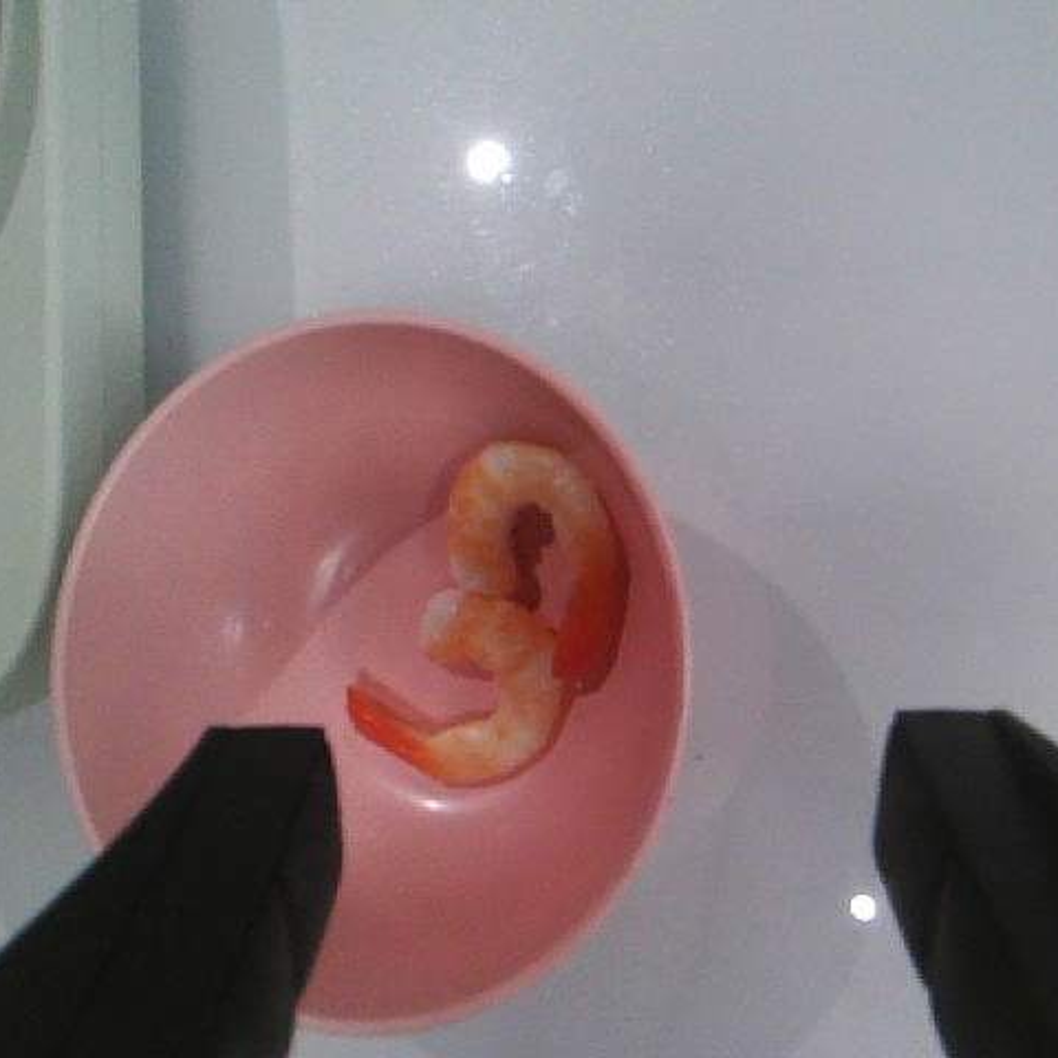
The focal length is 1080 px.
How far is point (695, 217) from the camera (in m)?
0.261
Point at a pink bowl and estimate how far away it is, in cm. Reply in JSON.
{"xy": [258, 560], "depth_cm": 25.0}
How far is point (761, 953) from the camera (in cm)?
23.8
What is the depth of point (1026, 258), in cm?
24.0
